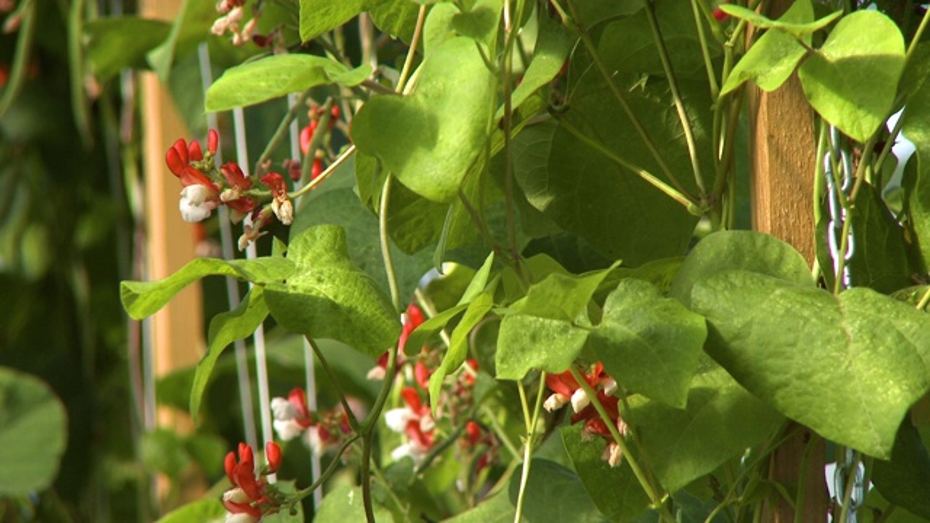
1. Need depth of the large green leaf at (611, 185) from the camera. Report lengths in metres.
1.176
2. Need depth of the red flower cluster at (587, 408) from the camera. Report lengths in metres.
1.099
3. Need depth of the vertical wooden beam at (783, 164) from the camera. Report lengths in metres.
1.054
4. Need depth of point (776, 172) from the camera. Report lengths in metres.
1.054
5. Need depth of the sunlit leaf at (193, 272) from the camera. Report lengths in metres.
1.016
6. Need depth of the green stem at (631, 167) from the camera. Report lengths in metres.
1.086
